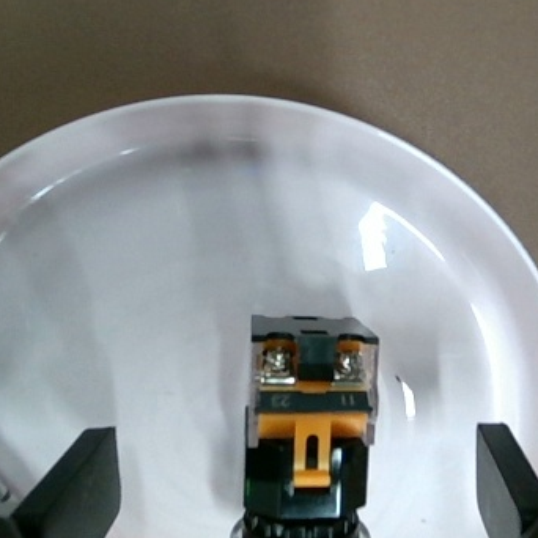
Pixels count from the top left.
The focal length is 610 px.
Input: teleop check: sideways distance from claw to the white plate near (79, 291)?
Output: My estimate is 5.5 centimeters to the left.
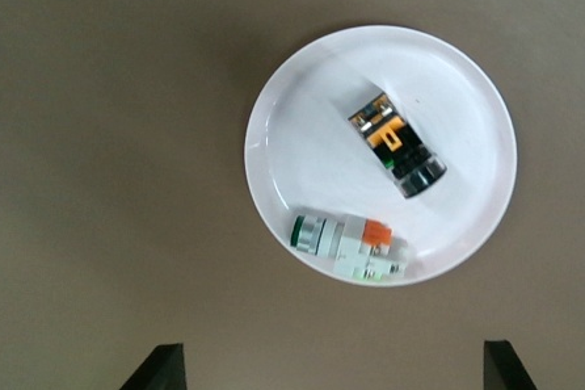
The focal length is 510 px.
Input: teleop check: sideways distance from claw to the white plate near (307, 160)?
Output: My estimate is 3.0 centimeters to the left.
